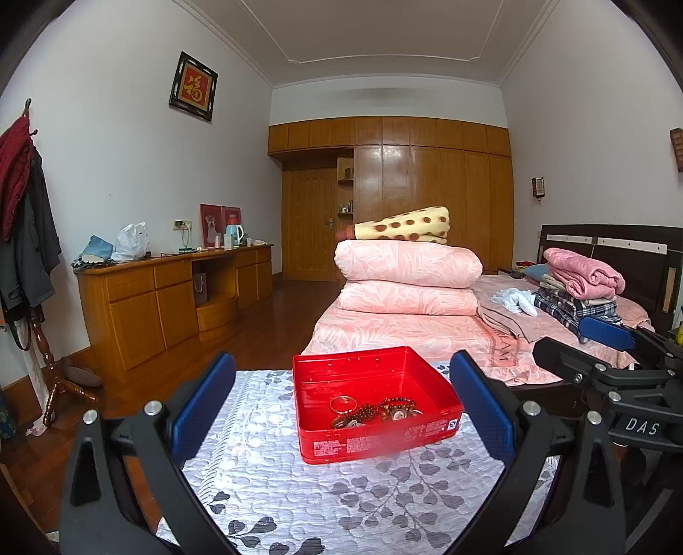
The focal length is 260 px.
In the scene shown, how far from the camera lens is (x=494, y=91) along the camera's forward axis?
281.7cm

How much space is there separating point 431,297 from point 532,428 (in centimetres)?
108.7

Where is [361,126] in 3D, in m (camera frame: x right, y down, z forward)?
(0.264, -2.229, 3.322)

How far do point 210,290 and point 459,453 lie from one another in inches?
96.69

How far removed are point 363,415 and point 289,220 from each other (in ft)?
13.765

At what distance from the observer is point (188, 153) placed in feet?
6.603

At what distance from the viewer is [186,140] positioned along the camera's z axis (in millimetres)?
1938

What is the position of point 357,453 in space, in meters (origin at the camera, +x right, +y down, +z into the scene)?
(0.019, 0.237, 0.305)

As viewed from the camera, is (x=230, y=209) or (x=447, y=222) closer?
(x=447, y=222)

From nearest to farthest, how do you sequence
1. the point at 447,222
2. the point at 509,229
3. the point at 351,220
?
the point at 447,222 < the point at 509,229 < the point at 351,220

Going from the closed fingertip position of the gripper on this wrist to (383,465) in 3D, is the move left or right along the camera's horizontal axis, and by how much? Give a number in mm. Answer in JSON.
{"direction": "right", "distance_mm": 55}

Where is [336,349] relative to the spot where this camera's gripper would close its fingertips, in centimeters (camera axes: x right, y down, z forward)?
(-2.6, 21.7, 81.6)

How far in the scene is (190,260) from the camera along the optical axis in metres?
1.681

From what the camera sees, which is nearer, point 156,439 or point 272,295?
point 156,439

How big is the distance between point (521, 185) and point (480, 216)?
76.9cm

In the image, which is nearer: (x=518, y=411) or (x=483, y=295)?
(x=518, y=411)

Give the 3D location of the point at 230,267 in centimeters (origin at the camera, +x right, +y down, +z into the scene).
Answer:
(-105.4, -12.9, 229.4)

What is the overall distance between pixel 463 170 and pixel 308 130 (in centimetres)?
233.7

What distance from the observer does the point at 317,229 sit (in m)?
4.193

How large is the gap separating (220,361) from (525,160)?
385.0 centimetres

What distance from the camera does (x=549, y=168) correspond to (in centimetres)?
206.7

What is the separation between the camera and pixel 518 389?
0.796 meters

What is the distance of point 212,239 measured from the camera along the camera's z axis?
2.557 m

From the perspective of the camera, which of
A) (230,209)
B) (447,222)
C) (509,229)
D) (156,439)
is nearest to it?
(156,439)

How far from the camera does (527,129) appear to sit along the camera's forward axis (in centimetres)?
234.5

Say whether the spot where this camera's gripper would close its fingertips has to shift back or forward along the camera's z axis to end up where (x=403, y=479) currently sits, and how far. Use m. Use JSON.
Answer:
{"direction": "forward", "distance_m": 0.136}

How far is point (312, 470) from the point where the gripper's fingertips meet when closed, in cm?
27.4
